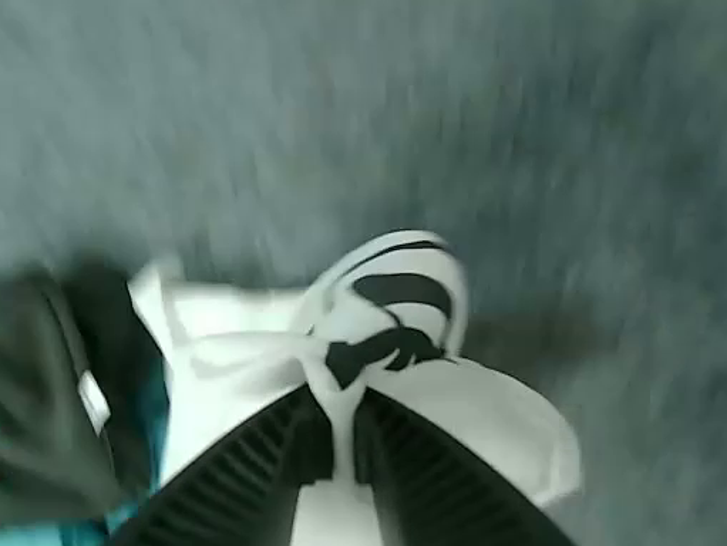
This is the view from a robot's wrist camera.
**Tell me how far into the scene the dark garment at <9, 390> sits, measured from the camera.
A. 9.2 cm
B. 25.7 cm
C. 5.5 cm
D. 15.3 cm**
B

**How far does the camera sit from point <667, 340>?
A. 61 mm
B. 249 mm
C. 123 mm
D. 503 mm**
B

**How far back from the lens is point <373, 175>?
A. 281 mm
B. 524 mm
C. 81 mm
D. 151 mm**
A

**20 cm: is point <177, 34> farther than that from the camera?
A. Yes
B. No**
A

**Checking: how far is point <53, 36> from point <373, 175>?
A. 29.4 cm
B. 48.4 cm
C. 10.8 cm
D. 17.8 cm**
D

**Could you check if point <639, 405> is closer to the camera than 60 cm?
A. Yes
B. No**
A

